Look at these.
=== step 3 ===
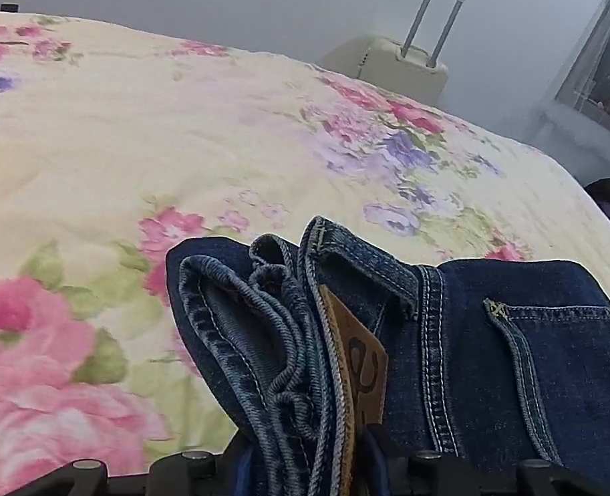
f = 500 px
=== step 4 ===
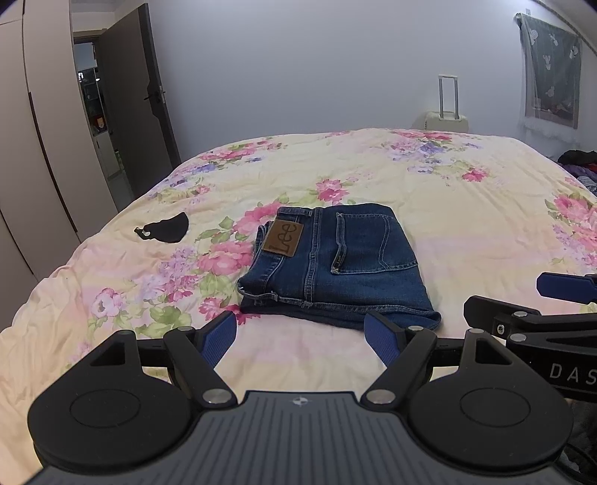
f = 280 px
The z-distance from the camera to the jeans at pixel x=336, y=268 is 15.4 in.
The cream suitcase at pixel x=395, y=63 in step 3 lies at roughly 74.6 in from the camera.
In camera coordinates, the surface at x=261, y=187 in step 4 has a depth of 29.3 in.
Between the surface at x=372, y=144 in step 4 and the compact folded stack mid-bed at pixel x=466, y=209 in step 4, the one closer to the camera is the compact folded stack mid-bed at pixel x=466, y=209 in step 4.
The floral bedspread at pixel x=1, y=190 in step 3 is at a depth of 16.6 in.
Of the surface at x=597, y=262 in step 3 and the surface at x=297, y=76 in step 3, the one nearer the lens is the surface at x=597, y=262 in step 3.
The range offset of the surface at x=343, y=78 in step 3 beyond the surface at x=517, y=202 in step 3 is 7.8 in.
